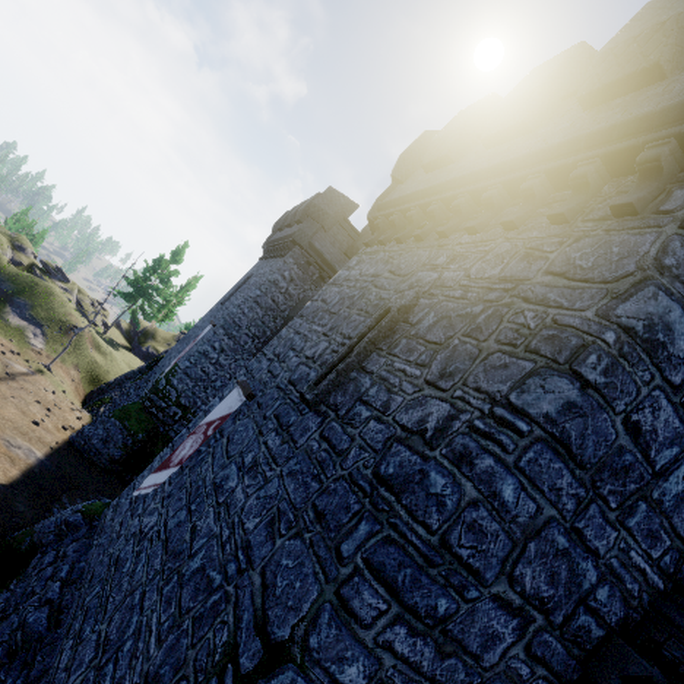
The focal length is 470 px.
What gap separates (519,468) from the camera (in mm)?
4447

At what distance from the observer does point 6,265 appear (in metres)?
32.4

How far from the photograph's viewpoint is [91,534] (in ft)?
37.5

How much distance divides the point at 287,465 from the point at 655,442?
4529mm

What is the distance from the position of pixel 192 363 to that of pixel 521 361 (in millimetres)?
19885

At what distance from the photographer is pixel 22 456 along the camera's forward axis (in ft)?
53.7

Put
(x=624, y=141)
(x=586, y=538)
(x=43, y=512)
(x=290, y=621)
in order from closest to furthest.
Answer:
(x=290, y=621)
(x=586, y=538)
(x=624, y=141)
(x=43, y=512)

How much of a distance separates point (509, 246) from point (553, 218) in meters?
0.73

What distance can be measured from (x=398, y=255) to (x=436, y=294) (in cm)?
323

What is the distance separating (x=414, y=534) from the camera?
435cm

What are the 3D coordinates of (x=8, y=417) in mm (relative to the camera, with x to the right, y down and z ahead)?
(-13374, 3032, 17733)

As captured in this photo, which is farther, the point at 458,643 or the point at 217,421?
the point at 217,421

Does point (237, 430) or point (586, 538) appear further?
point (237, 430)

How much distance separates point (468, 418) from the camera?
490 cm

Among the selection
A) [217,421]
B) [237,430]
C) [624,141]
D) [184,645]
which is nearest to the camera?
[184,645]

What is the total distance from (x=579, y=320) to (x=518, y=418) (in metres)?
1.22

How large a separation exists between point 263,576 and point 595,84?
27.1 ft

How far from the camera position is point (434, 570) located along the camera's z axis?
4299mm

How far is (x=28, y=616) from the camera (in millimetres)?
8603

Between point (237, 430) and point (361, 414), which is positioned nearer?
point (361, 414)

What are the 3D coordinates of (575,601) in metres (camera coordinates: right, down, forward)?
(2.41, 2.71, 4.92)

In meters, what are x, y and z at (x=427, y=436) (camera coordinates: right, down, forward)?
(0.92, 1.04, 5.14)

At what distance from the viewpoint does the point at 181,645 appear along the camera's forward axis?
5.33 m
